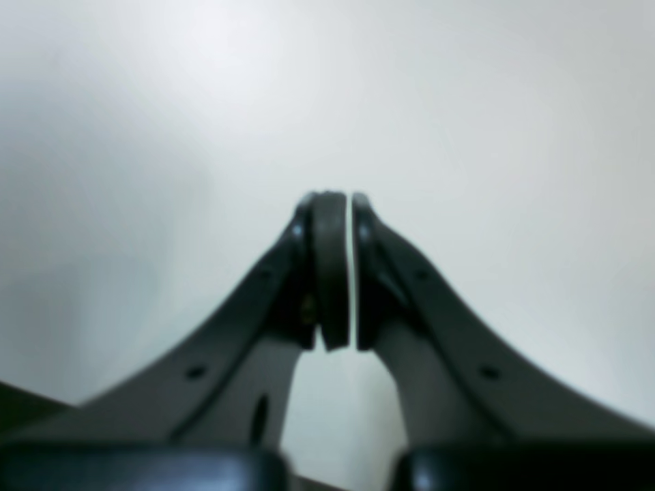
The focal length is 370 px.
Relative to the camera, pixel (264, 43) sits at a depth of 18.4 cm.
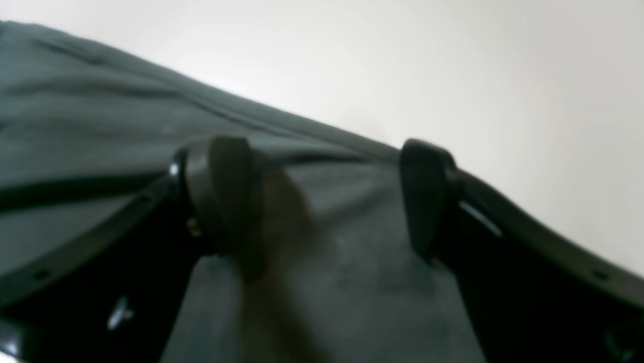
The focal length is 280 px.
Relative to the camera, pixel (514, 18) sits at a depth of 11.3 cm.
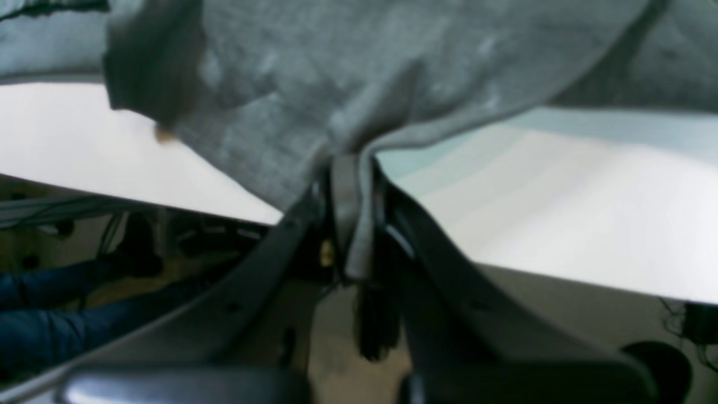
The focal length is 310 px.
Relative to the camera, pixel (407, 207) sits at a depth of 9.0 cm.
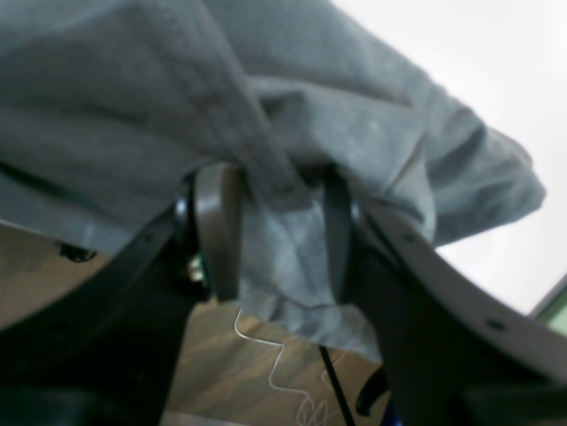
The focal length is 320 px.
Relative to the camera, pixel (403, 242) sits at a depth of 7.7 cm.
